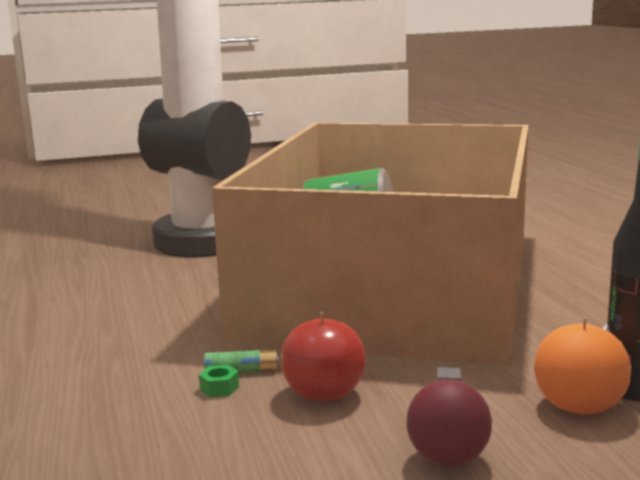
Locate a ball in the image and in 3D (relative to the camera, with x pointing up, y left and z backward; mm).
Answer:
[449,422], at (-136, -97, -642)

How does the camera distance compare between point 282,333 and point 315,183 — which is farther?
point 315,183

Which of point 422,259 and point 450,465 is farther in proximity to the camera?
point 422,259

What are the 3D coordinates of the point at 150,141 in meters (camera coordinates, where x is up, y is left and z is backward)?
(0.137, 0.235, -1.194)

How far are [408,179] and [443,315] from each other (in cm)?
40.7

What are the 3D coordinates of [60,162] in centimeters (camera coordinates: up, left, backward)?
(16.9, 56.6, -187.4)

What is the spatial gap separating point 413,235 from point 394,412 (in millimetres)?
173

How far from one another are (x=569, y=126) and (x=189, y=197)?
122.3 centimetres

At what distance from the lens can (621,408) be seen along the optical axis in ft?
2.478

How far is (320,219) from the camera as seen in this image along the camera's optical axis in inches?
33.36

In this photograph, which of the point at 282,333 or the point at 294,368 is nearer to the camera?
the point at 294,368

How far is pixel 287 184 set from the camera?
109.8 centimetres

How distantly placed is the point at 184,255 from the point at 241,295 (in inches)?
12.84

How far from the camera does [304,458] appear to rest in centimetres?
69.3

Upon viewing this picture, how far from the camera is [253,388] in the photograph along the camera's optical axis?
0.814 metres

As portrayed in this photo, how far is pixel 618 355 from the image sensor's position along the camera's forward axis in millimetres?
719

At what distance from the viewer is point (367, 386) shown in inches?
31.90

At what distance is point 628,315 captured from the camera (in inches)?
29.49
